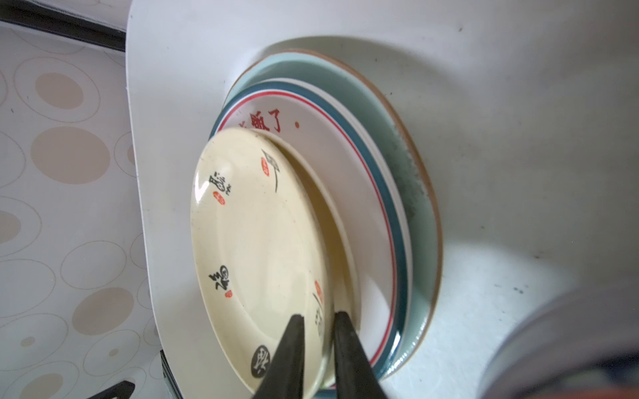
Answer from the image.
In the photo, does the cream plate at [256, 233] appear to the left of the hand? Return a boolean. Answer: True
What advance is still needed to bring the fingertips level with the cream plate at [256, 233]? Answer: Roughly 63 mm ahead of the tips.
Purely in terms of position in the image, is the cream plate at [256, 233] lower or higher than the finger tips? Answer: The cream plate at [256, 233] is higher in the image.
